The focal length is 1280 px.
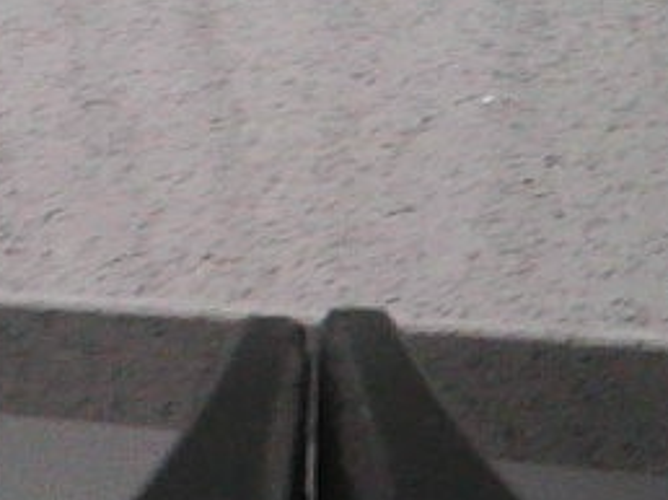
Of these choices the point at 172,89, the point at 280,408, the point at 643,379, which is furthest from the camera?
the point at 172,89

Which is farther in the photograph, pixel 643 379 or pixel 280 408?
pixel 643 379

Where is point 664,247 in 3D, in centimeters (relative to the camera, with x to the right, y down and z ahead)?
(7.6, -0.1, 29.9)

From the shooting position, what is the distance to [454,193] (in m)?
0.326

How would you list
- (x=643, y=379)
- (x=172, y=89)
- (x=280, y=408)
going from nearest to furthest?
(x=280, y=408), (x=643, y=379), (x=172, y=89)

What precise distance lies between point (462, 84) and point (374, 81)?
2.7 centimetres

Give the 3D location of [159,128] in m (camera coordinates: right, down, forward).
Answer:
(-0.051, -0.036, 0.372)

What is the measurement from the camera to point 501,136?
1.141 feet

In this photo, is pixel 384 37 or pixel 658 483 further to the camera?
pixel 384 37

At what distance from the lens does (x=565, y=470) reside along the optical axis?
30.3cm

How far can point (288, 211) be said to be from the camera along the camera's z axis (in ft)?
1.073

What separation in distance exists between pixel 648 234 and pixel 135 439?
0.136 meters

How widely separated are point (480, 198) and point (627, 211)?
36 millimetres

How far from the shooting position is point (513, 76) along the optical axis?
37.6 centimetres

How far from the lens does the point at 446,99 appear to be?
368mm

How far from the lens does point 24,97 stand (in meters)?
0.399

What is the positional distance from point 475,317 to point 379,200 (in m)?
0.053

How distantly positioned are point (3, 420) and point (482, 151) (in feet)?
0.470

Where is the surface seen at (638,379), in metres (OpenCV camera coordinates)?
(0.065, 0.027, 0.281)

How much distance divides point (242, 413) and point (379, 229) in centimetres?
21.9

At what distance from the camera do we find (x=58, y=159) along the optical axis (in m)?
0.362

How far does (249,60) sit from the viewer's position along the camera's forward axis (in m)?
0.403

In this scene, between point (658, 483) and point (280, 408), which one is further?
point (658, 483)
